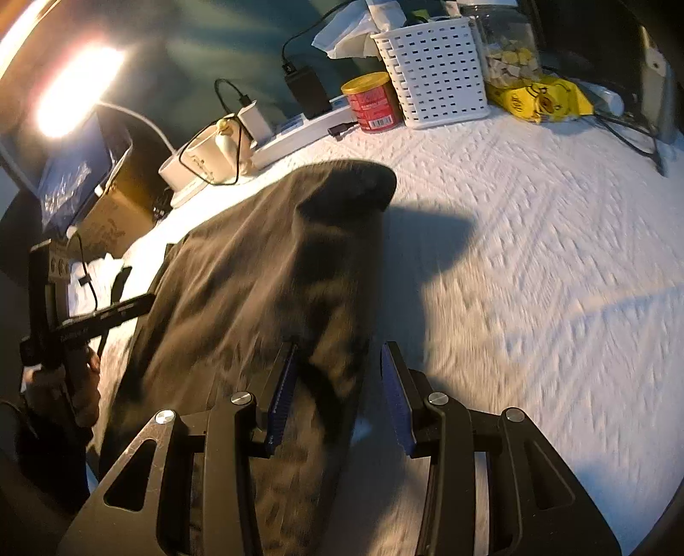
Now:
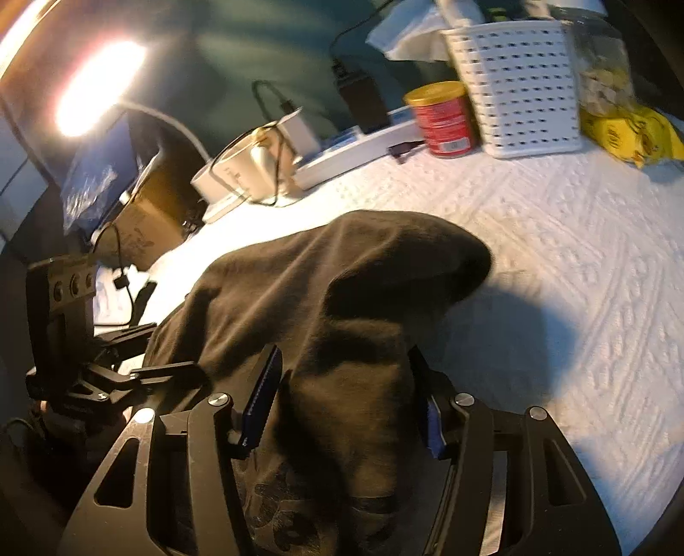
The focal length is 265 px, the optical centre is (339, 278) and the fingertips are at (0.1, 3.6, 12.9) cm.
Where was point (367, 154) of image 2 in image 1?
[311, 135]
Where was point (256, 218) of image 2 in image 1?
[221, 196]
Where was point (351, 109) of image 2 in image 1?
[298, 99]
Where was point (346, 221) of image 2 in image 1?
[296, 173]
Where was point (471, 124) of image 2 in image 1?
[395, 105]
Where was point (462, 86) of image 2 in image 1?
[387, 75]
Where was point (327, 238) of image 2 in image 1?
[282, 185]
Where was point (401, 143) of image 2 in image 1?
[339, 124]
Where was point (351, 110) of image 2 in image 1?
[298, 101]
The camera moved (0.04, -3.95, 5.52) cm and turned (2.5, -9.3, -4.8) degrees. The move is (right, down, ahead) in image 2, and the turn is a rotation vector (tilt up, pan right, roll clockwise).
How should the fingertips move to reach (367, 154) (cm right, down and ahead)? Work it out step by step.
In image 1: (311, 135)
Lens distortion: too large to triangulate
Estimated depth ≈ 26.0 cm
Right of the camera ≈ 3.0 cm
Down from the camera ≈ -13.3 cm
Offset = (right, down, depth) - fingertips = (3.0, -13.3, 26.0) - (0.1, 3.6, 12.9) = (2.9, -16.9, 13.1) cm
Would closing now pinch that exact spot? no
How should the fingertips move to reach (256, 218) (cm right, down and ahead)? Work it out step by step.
In image 1: (221, 196)
Lens distortion: too large to triangulate
Estimated depth ≈ 31.5 cm
Right of the camera ≈ -10.4 cm
Down from the camera ≈ -7.4 cm
Offset = (right, down, depth) - fingertips = (-10.4, -7.4, 31.5) - (0.1, 3.6, 12.9) = (-10.5, -11.0, 18.6) cm
Would closing now pinch that exact spot? no
